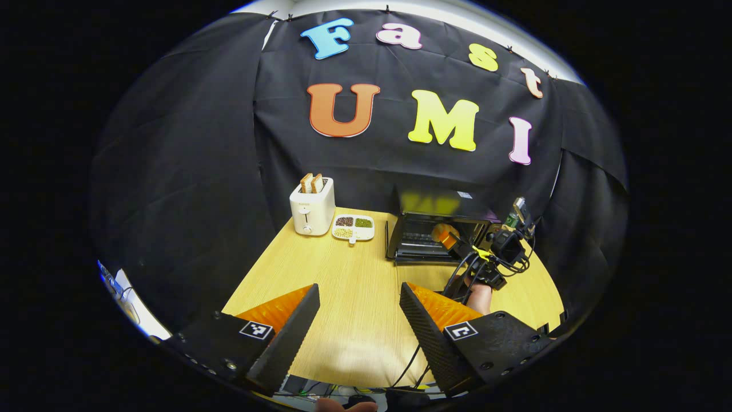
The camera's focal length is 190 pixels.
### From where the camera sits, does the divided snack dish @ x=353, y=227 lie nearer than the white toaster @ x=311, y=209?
no

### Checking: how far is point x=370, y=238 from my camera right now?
63.4 cm

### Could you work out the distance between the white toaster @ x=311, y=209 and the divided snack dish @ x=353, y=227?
19.3 cm

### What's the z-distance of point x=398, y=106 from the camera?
69.5 cm

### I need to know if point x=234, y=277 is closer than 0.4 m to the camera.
no

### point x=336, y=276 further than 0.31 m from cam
yes

